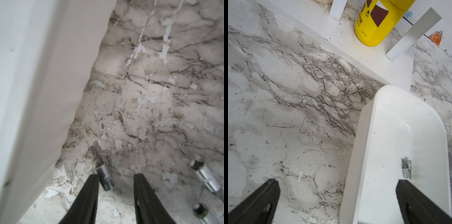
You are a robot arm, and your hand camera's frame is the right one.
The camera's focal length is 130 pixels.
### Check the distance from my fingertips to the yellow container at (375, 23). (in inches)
10.4 in

